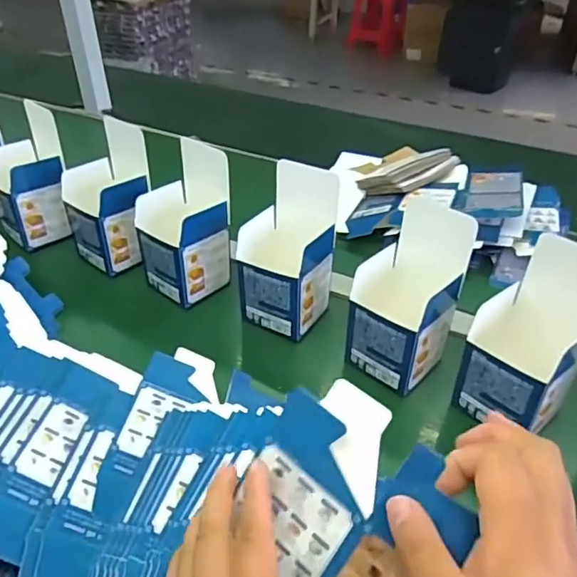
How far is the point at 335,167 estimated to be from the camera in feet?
3.119

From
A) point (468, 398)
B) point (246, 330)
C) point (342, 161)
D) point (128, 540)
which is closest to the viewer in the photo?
point (128, 540)

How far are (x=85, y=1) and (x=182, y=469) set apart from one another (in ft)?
3.215

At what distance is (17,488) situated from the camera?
39.9cm

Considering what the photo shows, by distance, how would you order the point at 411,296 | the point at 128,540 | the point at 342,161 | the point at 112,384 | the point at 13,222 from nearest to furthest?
the point at 128,540 → the point at 112,384 → the point at 411,296 → the point at 13,222 → the point at 342,161

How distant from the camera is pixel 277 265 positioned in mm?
602

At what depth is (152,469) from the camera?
0.425 meters

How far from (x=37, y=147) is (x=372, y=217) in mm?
506

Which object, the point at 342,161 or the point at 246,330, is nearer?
the point at 246,330

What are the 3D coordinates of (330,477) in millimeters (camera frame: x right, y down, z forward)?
(25, 113, 322)

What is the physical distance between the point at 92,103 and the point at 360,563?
110.6 cm

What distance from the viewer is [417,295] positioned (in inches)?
23.53

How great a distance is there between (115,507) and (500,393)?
356mm

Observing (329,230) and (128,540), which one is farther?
(329,230)

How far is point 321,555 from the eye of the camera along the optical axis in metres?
0.319

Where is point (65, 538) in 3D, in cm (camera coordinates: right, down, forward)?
(-15.9, 17.8, 38.3)

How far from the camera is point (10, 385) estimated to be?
1.527 ft

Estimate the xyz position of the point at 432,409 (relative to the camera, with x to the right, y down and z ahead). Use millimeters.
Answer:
(164, 138, 615)

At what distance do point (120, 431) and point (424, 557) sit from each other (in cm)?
28.0

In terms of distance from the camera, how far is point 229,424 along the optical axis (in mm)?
449

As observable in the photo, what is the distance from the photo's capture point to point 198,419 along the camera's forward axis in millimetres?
453

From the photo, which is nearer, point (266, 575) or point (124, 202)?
point (266, 575)

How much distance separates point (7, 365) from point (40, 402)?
5.3 centimetres
